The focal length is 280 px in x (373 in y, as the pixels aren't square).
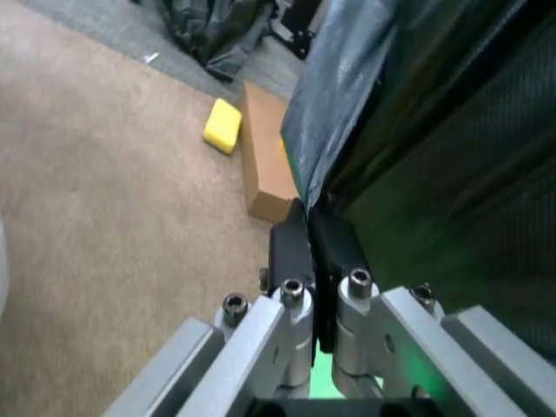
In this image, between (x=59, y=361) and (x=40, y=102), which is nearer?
(x=59, y=361)

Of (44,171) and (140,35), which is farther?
(140,35)

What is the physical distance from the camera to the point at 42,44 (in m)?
0.491

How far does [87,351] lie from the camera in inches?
12.10

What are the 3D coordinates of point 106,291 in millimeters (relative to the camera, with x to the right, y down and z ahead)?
(-212, 77, 350)

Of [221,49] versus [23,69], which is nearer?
[23,69]

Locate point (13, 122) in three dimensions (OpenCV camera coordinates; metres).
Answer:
(-0.369, -0.091, 0.393)

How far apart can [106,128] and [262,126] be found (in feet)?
1.050

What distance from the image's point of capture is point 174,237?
1.465ft

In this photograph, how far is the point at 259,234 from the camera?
0.565 meters

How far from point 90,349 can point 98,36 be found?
19.76 inches

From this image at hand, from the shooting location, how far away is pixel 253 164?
0.586m

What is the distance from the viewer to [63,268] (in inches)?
13.26

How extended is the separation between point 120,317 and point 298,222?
1.035 ft

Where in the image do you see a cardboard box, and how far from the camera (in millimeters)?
[265, 156], 607 millimeters

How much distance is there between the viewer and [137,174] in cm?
46.8

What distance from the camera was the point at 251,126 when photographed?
0.635 meters

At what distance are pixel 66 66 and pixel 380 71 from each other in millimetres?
583
